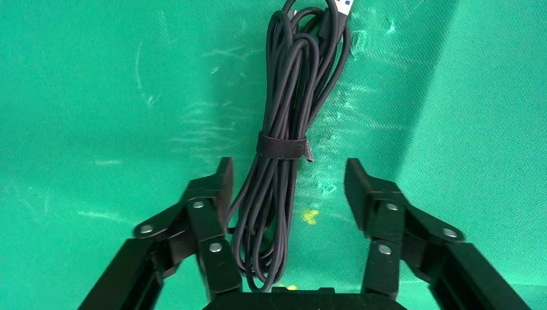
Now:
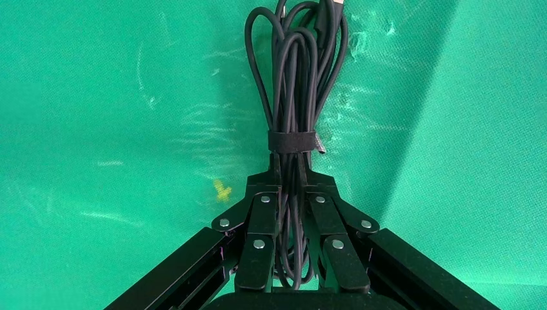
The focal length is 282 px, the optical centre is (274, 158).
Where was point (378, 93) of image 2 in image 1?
[378, 91]
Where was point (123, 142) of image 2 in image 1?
[121, 141]
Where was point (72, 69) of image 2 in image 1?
[70, 67]
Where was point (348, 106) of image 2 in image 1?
[347, 105]
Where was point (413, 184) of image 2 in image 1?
[413, 183]
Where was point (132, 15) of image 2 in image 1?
[130, 13]
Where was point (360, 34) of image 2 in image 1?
[360, 32]
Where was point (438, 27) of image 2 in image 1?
[438, 25]
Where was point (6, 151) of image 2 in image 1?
[4, 150]
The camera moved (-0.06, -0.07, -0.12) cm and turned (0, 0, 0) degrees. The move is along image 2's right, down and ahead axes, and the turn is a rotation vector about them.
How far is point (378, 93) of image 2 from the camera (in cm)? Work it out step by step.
Match in image 1: (378, 91)
Lens distortion: small
Without the rotation = (378, 91) rotated by (0, 0, 0) degrees = (378, 91)
Shift in y = 91 - 93 = -2 px, too small to triangulate
Estimated depth ≈ 17.0 cm
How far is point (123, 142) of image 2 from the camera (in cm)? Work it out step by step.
Match in image 1: (121, 141)
Lens distortion: small
Without the rotation = (121, 141) rotated by (0, 0, 0) degrees = (121, 141)
Shift in x = 121 - 123 = -2 px, too small to triangulate
Estimated depth ≈ 19.5 cm
